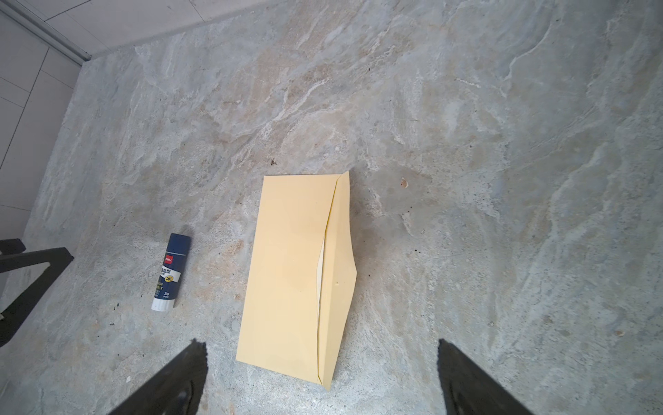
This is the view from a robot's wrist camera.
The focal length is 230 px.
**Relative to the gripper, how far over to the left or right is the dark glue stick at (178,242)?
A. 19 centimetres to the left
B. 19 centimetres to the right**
A

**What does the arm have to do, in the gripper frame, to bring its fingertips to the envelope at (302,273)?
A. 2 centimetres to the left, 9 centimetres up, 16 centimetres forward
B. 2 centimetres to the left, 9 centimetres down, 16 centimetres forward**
B

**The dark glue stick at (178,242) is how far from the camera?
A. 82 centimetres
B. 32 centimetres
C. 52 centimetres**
B

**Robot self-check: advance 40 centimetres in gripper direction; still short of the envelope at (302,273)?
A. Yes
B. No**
B

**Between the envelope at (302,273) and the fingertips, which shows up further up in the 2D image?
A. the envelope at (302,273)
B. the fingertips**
A

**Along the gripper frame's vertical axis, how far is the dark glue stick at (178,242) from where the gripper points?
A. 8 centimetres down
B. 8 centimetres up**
A

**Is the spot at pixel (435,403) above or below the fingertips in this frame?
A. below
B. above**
A

